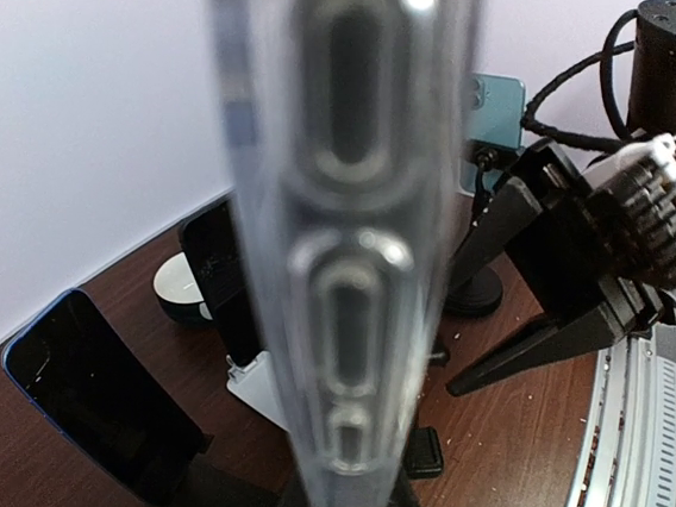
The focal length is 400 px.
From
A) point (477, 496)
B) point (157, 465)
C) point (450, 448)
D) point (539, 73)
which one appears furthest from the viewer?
point (539, 73)

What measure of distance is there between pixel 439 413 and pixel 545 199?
0.953 ft

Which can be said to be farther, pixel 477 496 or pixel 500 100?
pixel 500 100

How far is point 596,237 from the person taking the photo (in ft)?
0.475

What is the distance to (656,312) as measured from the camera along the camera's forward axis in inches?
5.57

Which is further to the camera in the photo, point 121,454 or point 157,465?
point 157,465

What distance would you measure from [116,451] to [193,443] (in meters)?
0.064

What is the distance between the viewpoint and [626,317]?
0.142 meters

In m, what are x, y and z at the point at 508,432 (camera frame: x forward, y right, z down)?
(0.354, 0.174, 0.182)

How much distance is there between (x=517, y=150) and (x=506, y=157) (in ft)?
0.048

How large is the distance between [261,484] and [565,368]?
1.198 feet

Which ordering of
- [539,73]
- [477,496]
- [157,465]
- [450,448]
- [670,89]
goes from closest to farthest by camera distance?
[477,496]
[670,89]
[157,465]
[450,448]
[539,73]

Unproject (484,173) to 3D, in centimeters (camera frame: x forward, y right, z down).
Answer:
(42.3, 16.5, -9.1)

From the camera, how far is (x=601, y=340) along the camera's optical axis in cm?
14.3

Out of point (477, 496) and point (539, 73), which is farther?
point (539, 73)

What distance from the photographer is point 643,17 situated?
0.122 m

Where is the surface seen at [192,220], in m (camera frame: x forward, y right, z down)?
(0.276, -0.105, -0.024)

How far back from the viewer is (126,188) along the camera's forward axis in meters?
0.612

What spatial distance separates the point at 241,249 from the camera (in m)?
0.317

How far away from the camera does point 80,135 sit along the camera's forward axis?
0.511m

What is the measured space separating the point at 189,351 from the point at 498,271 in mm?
444

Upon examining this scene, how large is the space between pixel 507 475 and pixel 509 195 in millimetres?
296

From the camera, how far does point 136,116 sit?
58.6cm
